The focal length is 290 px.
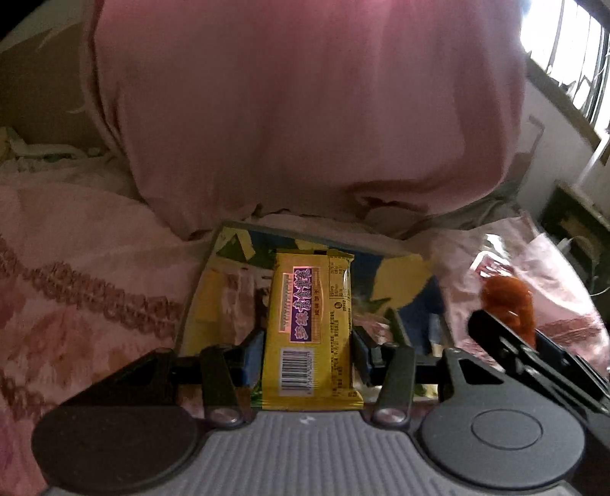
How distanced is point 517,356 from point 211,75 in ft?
1.891

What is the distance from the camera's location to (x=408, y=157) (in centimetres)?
51.0

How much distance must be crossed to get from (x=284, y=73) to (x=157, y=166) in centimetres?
28.3

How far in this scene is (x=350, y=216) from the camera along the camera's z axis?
0.656m

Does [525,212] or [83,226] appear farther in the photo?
[525,212]

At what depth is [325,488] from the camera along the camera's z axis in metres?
0.039

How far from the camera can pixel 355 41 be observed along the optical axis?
14.13 inches

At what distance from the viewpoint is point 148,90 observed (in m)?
0.384

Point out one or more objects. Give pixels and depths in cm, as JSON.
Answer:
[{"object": "yellow snack packet", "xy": [309, 328], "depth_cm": 14.5}, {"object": "pink bed cover", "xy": [95, 267], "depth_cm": 30.8}, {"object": "colourful flat box", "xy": [404, 282], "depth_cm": 45.9}]

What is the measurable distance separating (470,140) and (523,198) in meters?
0.530

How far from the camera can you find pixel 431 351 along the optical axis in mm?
373

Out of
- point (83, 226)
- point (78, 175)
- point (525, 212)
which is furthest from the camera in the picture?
point (525, 212)

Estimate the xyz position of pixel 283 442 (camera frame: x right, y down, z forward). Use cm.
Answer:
(-0.5, 3.8, 5.2)

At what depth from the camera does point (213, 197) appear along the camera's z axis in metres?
0.537

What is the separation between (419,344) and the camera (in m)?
0.384

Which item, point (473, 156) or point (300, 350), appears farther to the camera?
point (473, 156)

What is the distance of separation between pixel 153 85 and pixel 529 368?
61.5 cm

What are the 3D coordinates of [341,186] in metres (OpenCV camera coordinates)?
(0.072, -0.169, 0.596)
